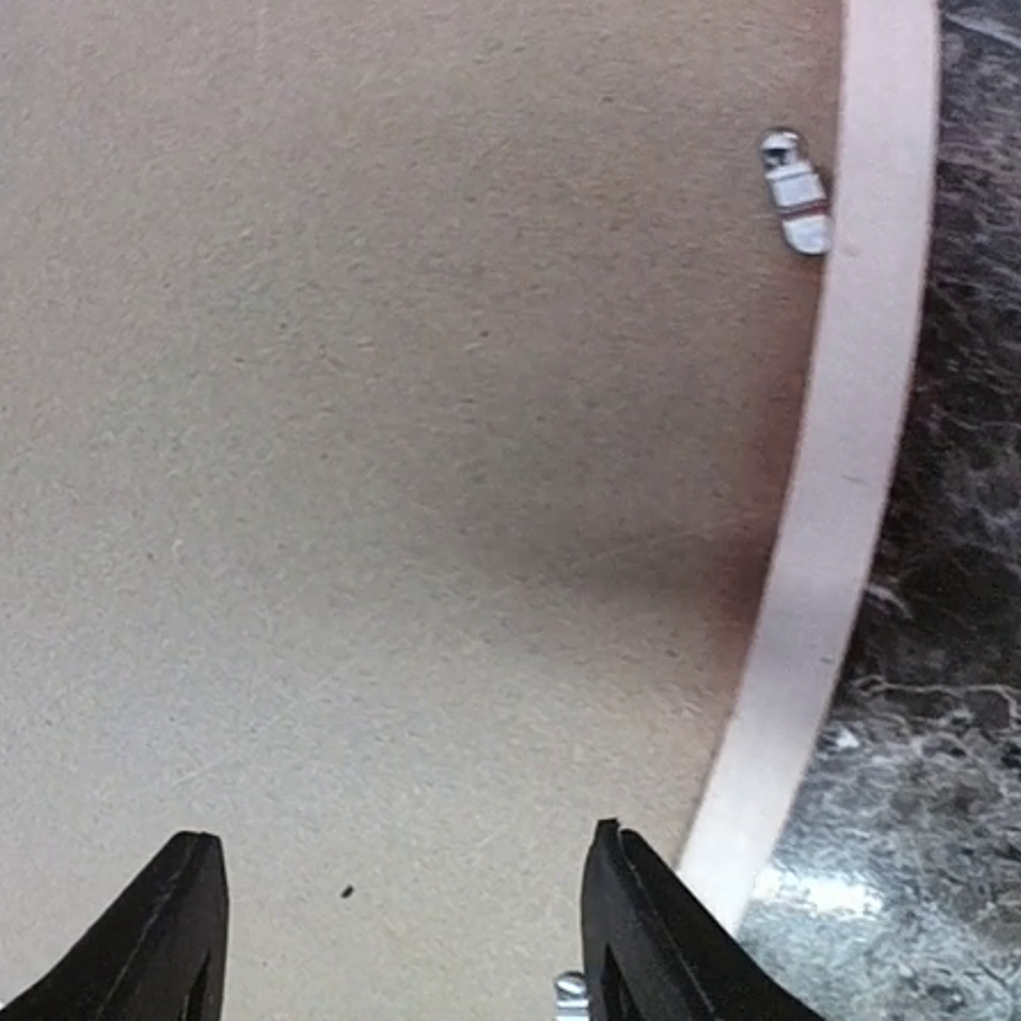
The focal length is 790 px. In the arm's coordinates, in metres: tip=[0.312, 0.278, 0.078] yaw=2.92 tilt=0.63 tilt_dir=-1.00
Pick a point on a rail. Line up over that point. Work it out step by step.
Rail: at (839, 495)
Where the gripper would land: (536, 743)
Error right in the image ≈ 0.053 m
Error up in the image ≈ 0.048 m
Image right, in the arm's axes = (cos(yaw), sin(yaw)) = (cos(2.92), sin(2.92)) = (-0.976, 0.220)
Image up, in the arm's axes = (-sin(yaw), cos(yaw)) = (-0.220, -0.976)
Move = error right × image right + error up × image up = 0.053 × (-0.976, 0.220) + 0.048 × (-0.220, -0.976) = (-0.062, -0.035) m
Goal = tip + move = (0.312, 0.278) + (-0.062, -0.035) = (0.250, 0.243) m
Distance to move = √((-0.062)² + (-0.035)²) = 0.071 m
Lined up to begin with (within 0.02 m)? 0.071 ≥ 0.02, so no
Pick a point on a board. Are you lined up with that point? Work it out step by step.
Board: at (333, 381)
Where the gripper would land: (536, 743)
Error right in the image ≈ -0.041 m
Error up in the image ≈ 0.070 m
Image right, in the arm's axes = (cos(yaw), sin(yaw)) = (cos(2.92), sin(2.92)) = (-0.976, 0.220)
Image up, in the arm's axes = (-sin(yaw), cos(yaw)) = (-0.220, -0.976)
Move = error right × image right + error up × image up = -0.041 × (-0.976, 0.220) + 0.070 × (-0.220, -0.976) = (0.025, -0.077) m
Goal = tip + move = (0.312, 0.278) + (0.025, -0.077) = (0.337, 0.201) m
Distance to move = √(0.025² + (-0.077)²) = 0.081 m
Lined up (within 0.02 m)? 0.081 ≥ 0.02, so no
